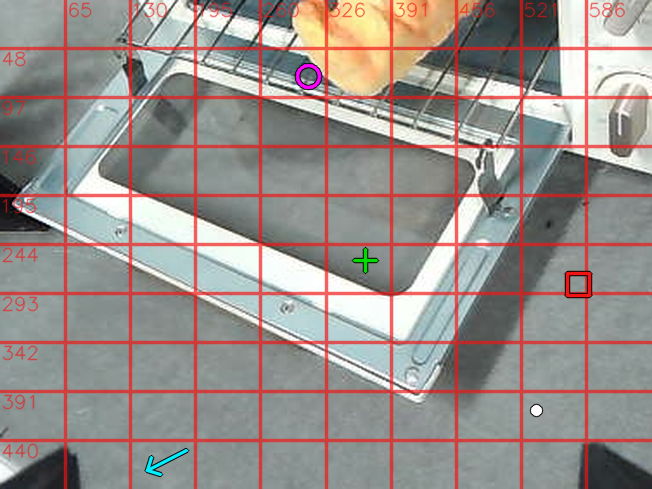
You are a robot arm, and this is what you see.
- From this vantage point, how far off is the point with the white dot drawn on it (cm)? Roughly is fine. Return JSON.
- {"result_cm": 37}
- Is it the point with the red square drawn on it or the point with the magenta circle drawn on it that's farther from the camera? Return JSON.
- {"result": "point with the magenta circle drawn on it"}
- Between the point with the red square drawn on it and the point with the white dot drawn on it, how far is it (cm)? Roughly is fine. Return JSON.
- {"result_cm": 7}
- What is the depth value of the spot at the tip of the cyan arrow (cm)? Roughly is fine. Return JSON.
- {"result_cm": 41}
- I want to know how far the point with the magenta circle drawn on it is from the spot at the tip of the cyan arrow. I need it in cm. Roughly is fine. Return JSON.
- {"result_cm": 25}
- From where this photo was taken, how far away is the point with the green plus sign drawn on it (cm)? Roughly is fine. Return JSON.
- {"result_cm": 44}
